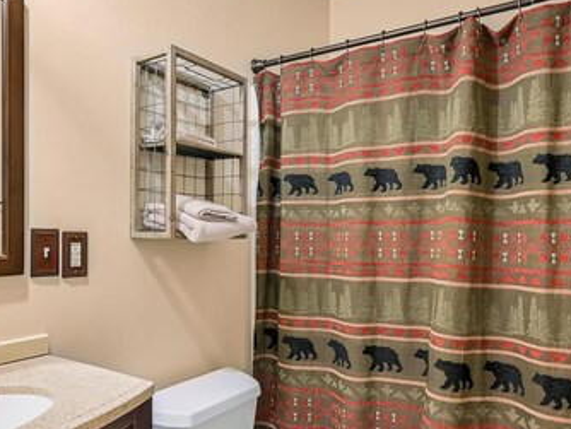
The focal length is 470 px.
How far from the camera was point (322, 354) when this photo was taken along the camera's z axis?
1.89 metres

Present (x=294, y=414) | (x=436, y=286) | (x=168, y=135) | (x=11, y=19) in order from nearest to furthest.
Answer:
(x=11, y=19)
(x=168, y=135)
(x=436, y=286)
(x=294, y=414)

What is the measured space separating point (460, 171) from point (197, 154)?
2.91ft

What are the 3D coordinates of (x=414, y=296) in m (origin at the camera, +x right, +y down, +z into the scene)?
(0.45, 0.30, 1.75)

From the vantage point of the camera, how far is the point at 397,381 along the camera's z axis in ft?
5.76

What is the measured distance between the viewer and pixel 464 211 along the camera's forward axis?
1.58 meters

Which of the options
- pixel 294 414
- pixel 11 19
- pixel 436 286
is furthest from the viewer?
pixel 294 414

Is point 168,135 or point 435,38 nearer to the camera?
point 168,135

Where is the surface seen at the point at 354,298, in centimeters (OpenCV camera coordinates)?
(25, 32, 181)

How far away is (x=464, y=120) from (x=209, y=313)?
1.10 m

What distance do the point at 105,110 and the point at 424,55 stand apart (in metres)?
1.14

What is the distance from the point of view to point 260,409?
1.98 meters

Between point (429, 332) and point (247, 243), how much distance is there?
2.56 feet

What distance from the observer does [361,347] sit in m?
1.79

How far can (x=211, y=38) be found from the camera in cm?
178

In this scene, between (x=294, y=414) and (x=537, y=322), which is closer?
(x=537, y=322)

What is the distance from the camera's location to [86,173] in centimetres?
127

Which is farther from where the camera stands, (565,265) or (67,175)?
(565,265)

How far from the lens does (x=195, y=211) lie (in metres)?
1.42

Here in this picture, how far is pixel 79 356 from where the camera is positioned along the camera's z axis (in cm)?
124

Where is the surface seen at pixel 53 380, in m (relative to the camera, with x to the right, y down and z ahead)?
(-0.51, 0.36, 0.95)

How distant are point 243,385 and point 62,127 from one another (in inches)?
39.2

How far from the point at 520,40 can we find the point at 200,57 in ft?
3.42
